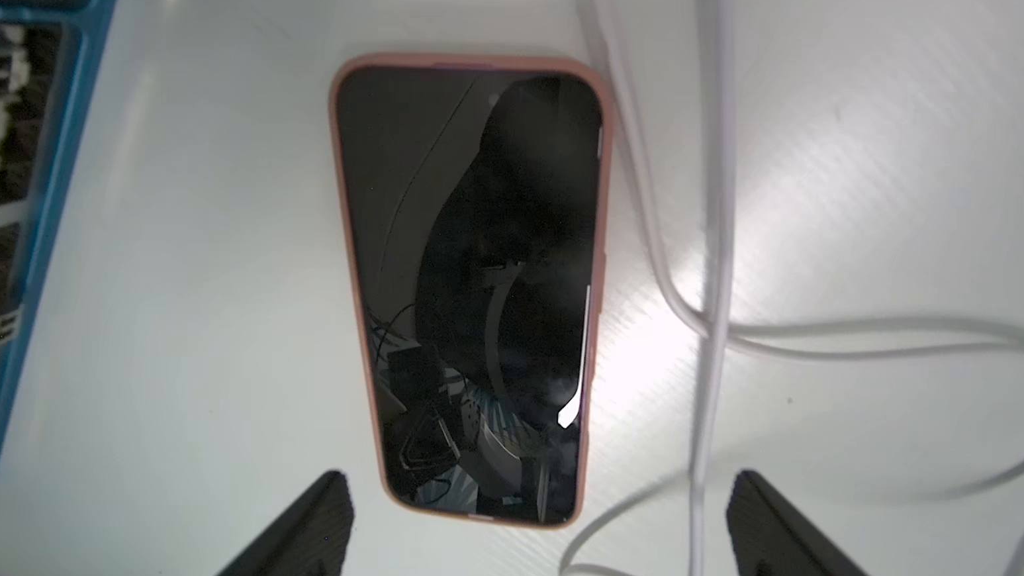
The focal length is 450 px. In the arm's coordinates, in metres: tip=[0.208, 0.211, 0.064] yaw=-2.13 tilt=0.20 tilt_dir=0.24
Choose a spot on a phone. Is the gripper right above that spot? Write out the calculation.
Phone: at (468, 287)
Spot straight below the gripper: (562, 355)
Error right in the image: about -0.030 m
Error up in the image: about 0.021 m
Image right, in the arm's axes = (cos(yaw), sin(yaw)) = (cos(-2.13), sin(-2.13)) = (-0.531, -0.848)
Image up, in the arm's axes = (-sin(yaw), cos(yaw)) = (0.848, -0.531)
Move = error right * image right + error up * image up = -0.030 * (-0.531, -0.848) + 0.021 * (0.848, -0.531) = (0.034, 0.014) m
Goal = tip + move = (0.208, 0.211) + (0.034, 0.014) = (0.242, 0.225) m
Distance to move = sqrt(0.034^2 + 0.014^2) = 0.037 m
Lined up (within 0.02 m)? 0.037 >= 0.02, so no
